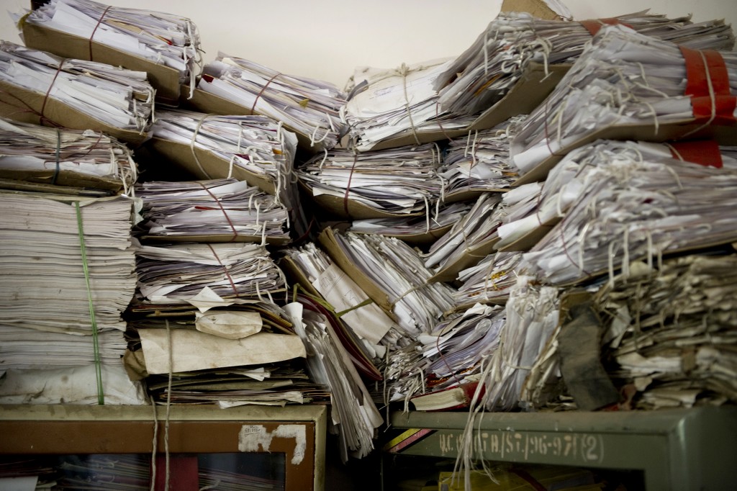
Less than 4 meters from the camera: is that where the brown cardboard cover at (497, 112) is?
yep
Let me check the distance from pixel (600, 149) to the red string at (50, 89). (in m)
about 1.0 meters
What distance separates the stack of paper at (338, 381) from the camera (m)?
about 1.9 meters
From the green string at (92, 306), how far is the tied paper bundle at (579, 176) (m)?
about 0.9 meters
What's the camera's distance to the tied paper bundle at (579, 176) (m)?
about 1.5 meters
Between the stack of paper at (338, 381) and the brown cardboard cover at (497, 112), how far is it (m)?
about 0.6 meters
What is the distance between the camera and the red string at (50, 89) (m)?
about 1.8 meters
